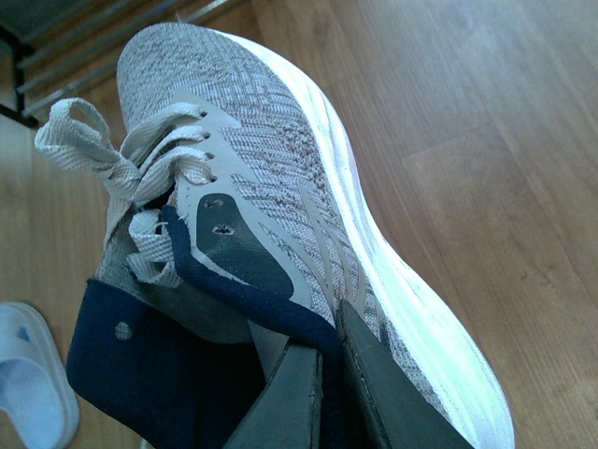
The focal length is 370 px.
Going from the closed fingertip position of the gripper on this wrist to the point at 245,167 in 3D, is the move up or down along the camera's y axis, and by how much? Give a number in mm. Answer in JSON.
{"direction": "up", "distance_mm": 42}

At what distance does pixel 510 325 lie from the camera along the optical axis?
1.320 ft

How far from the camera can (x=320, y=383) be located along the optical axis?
0.07 meters

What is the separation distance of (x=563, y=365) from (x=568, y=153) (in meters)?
0.24

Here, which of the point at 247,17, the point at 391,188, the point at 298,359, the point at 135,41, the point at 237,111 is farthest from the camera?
the point at 247,17

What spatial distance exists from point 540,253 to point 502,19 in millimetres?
317

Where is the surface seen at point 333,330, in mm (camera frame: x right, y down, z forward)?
(7, 22, 79)

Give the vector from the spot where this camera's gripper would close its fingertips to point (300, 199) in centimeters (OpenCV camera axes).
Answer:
(-0.8, -3.2, 1.7)

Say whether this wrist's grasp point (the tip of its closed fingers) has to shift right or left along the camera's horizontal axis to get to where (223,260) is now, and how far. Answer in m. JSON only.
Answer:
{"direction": "left", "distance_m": 0.026}

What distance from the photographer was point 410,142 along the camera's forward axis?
1.596 ft

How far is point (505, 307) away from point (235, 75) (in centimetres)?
38.8

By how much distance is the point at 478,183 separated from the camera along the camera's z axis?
44.8 cm

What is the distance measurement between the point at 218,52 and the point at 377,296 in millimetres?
126

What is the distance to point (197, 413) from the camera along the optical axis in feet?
0.40

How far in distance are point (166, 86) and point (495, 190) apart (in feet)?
1.32

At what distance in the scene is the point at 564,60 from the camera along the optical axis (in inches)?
17.84

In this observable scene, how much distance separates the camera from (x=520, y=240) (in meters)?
0.42

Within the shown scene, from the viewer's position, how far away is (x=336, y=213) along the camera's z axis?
13.3 centimetres

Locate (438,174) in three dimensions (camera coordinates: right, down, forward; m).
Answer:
(0.175, -0.068, 0.466)

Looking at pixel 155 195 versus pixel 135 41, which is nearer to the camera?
pixel 155 195

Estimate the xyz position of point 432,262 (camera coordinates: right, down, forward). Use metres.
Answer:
(0.159, 0.040, 0.446)

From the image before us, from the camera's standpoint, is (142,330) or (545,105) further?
(545,105)

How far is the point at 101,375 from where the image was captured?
11.4cm

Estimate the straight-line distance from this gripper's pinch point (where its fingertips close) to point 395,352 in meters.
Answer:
0.03

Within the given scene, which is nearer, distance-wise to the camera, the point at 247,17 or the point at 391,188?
the point at 391,188

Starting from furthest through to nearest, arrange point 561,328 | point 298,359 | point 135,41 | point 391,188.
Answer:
point 391,188, point 561,328, point 135,41, point 298,359

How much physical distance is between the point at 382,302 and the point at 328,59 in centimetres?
51.6
